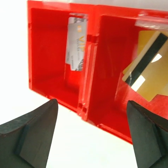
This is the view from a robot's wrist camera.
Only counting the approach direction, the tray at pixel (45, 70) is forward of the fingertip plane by 11 cm.
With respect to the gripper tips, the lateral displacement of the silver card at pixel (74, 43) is 3 cm left.
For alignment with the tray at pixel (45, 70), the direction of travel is left.
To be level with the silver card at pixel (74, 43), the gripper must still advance 15 cm.
